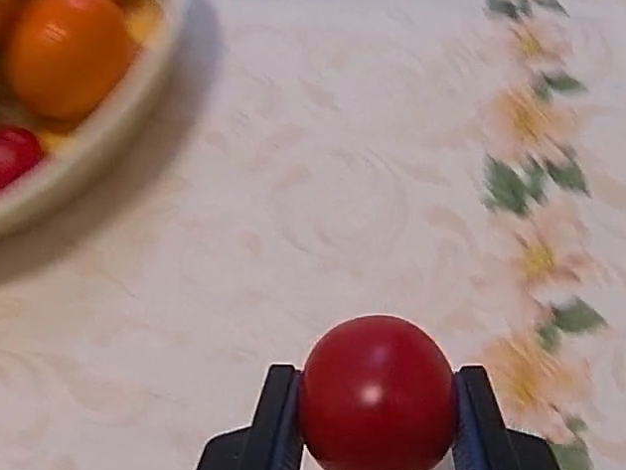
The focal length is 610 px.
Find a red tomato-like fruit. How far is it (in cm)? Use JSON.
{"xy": [374, 381], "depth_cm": 10.4}
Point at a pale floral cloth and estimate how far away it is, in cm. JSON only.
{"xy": [507, 152], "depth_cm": 21.9}
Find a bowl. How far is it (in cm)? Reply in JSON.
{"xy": [114, 121], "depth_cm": 20.4}
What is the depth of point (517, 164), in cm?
21.6
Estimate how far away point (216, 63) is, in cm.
25.6
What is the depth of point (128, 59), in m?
0.234
